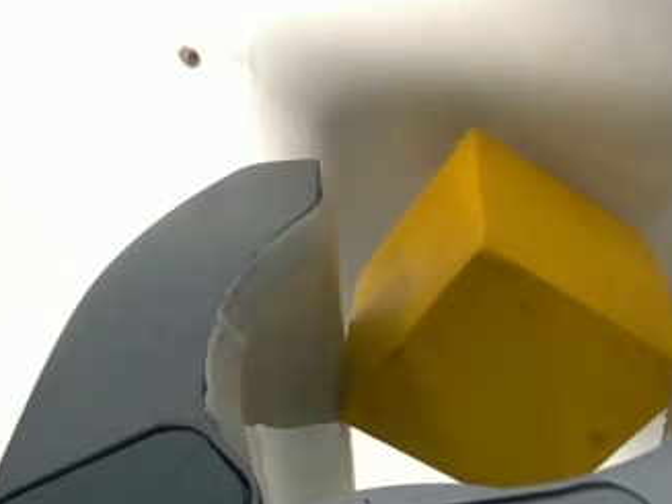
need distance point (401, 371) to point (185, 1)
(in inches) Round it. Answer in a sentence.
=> The estimated distance from point (185, 1) to point (401, 371) is 3 in.
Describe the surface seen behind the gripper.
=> A plain white surface
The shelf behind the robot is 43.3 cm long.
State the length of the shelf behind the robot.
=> 43.3 cm
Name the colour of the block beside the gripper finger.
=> The block is yellow.
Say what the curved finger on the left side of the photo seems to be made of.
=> Grey plastic, with a paler pad
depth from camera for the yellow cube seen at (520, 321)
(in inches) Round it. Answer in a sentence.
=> From the viewpoint of this photo, the yellow cube seen at (520, 321) is 5 in away.
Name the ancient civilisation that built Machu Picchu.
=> Machu Picchu was built by the Inca civilisation.
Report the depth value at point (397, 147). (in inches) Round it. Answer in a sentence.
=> The estimated depth of point (397, 147) from the camera is 6 in.
